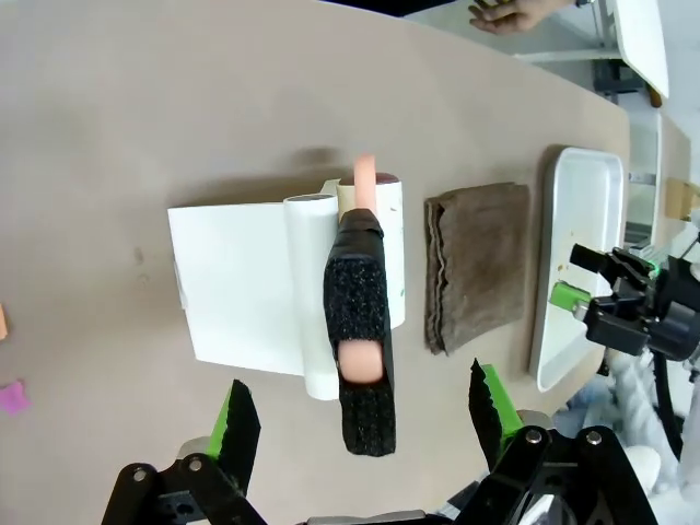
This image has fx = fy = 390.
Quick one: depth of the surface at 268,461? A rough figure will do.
Depth: 12 inches.
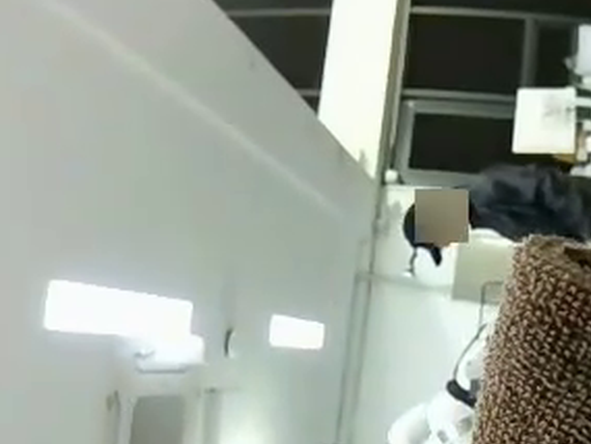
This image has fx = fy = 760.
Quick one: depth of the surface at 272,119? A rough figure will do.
Depth: 167 inches.
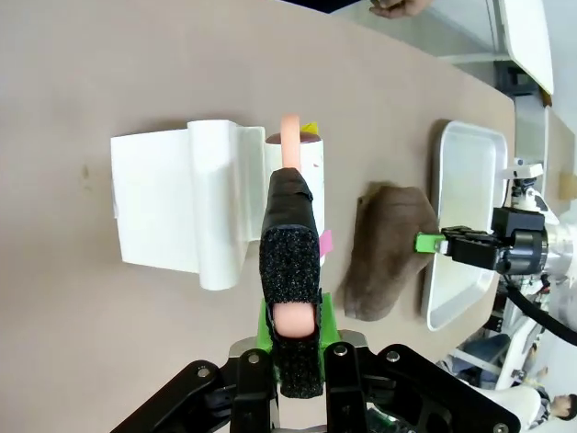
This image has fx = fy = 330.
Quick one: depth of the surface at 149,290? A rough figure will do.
Depth: 11 inches.
